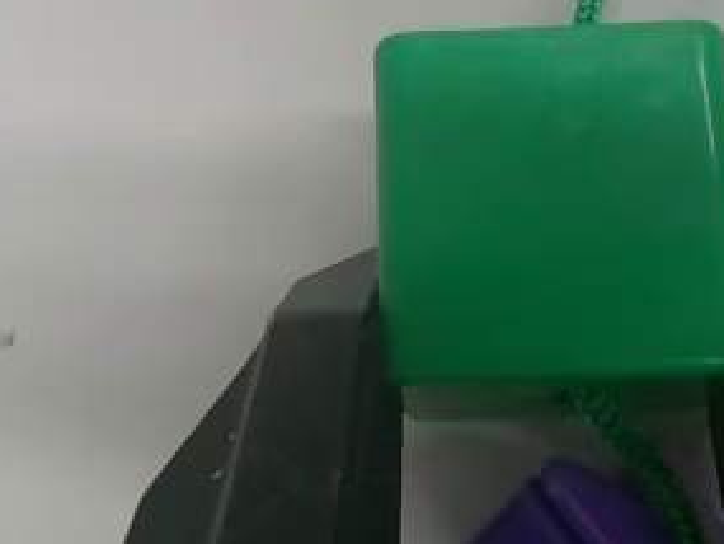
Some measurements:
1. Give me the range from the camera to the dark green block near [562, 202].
Depth: 7.6 cm.
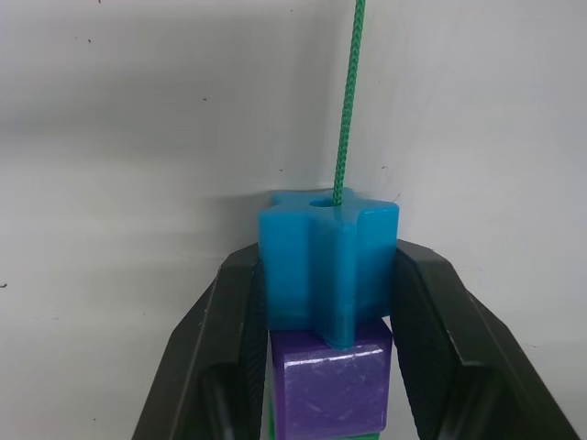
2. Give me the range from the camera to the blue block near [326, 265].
Depth: 7.8 cm.
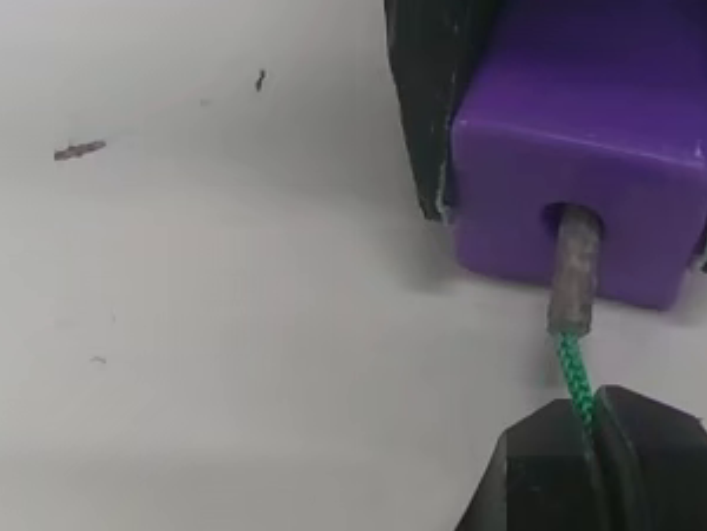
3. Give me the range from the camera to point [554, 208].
Depth: 10.5 cm.
